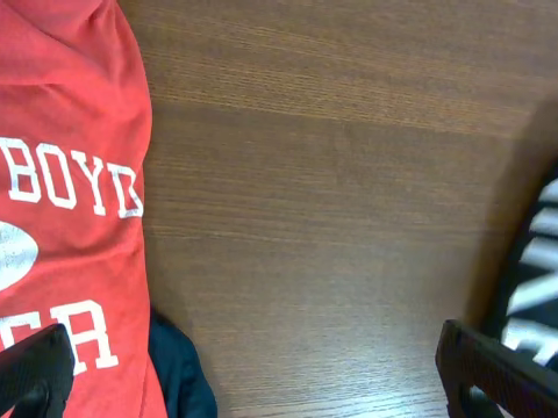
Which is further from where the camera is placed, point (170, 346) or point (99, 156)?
point (170, 346)

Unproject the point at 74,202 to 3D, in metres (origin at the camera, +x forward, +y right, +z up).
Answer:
(0.242, -0.135, 0.004)

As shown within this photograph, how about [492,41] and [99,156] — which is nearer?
[99,156]

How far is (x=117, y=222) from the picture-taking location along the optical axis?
0.26 metres

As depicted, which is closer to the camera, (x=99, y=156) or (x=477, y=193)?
(x=99, y=156)

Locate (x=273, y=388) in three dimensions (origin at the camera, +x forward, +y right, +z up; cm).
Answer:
(31.3, -0.5, -14.9)

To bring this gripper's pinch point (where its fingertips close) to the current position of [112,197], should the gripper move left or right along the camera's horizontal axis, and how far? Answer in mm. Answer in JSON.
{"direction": "left", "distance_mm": 109}

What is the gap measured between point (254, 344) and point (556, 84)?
37.2cm

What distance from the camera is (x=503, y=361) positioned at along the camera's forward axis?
74 millimetres

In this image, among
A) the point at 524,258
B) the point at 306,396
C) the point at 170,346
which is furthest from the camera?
the point at 524,258

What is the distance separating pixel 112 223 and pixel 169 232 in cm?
4.6

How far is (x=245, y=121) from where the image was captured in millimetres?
299

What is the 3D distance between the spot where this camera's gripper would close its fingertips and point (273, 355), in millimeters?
234

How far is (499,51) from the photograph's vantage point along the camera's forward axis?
1.168ft

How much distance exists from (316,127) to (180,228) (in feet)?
0.45

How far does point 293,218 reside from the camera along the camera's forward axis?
31.2 cm

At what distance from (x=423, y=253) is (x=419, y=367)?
10.4 cm

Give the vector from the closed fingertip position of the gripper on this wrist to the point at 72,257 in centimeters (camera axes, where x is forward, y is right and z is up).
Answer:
(14.8, -13.1, 0.2)

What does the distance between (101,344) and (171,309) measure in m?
0.06

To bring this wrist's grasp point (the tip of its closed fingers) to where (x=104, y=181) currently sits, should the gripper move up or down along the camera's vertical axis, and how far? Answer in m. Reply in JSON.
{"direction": "up", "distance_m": 0.052}

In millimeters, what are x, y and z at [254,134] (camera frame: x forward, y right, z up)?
(301, -21, 60)

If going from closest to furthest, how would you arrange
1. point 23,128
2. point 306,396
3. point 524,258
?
point 23,128 → point 306,396 → point 524,258

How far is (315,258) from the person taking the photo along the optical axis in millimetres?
318

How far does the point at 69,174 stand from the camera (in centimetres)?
23.9

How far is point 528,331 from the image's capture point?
0.34m

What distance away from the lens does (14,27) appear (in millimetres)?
212

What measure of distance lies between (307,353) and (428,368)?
118 millimetres
